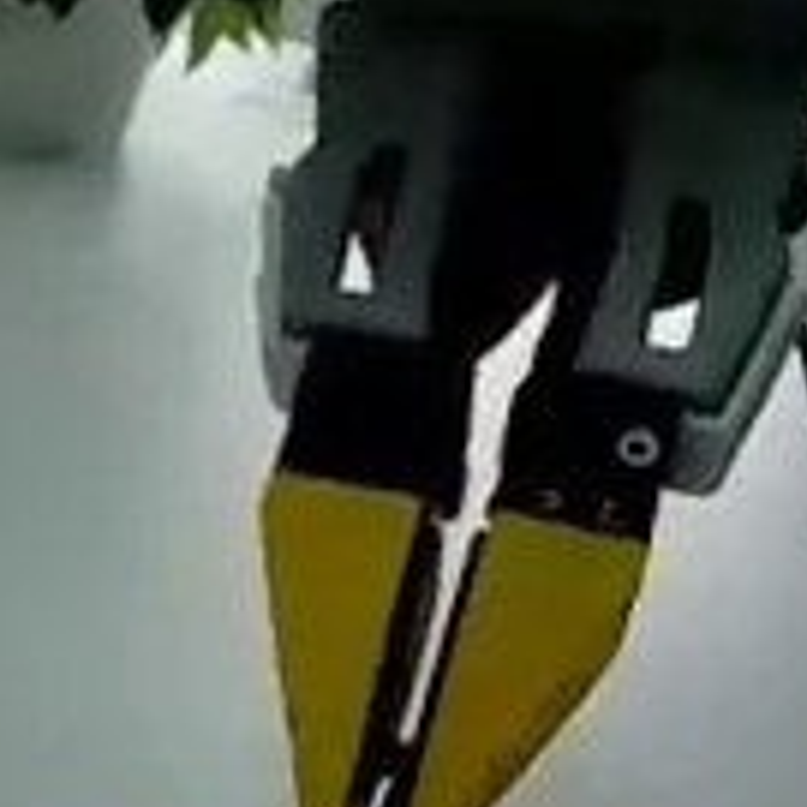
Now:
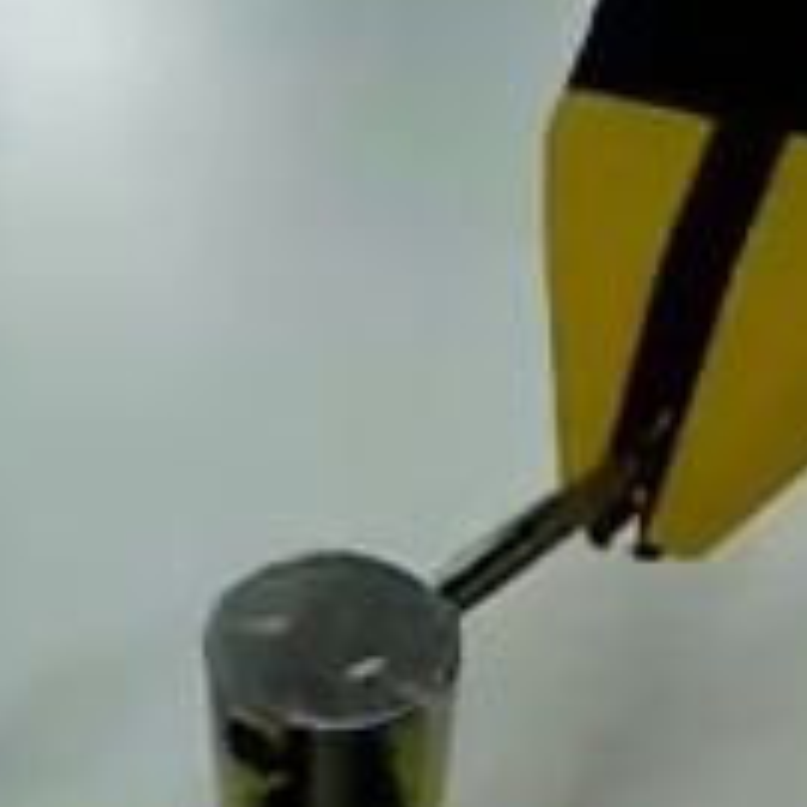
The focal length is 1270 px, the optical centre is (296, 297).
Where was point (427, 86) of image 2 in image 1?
out of view
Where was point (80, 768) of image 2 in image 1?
out of view
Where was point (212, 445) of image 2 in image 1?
out of view
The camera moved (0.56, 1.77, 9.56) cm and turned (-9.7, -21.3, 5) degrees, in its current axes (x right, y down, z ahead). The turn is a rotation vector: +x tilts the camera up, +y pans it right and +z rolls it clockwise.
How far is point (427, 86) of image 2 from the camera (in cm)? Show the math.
In image 1: out of view, so can't triangulate
Depth ≈ 39.4 cm
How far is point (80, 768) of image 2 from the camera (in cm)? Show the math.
In image 1: out of view, so can't triangulate
Depth ≈ 15.9 cm
